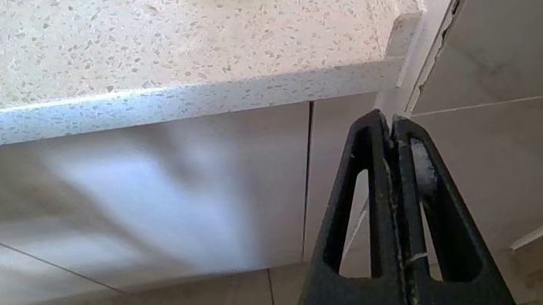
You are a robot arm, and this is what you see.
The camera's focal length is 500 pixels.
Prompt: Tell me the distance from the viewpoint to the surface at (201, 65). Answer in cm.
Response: 30.4

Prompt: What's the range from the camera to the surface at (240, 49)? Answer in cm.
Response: 30.8

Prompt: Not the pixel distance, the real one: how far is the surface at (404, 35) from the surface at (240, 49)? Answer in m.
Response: 0.099

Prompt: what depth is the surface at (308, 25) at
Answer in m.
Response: 0.312

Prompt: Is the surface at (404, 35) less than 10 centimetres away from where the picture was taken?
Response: no

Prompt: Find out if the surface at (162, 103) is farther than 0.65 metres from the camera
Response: no

